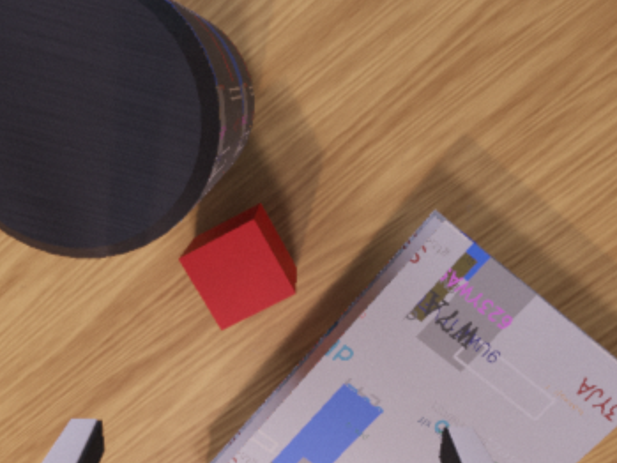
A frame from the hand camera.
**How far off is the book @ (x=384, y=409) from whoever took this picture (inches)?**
10.5 in.

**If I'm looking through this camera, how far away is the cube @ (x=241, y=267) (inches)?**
9.4 in from the camera.

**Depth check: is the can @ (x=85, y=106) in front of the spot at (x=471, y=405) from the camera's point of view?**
yes

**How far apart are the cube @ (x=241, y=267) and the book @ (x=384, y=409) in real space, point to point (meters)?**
That's roughly 0.090 m.

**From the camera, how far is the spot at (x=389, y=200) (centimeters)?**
I'd say 26.8 cm.

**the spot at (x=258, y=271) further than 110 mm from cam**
yes

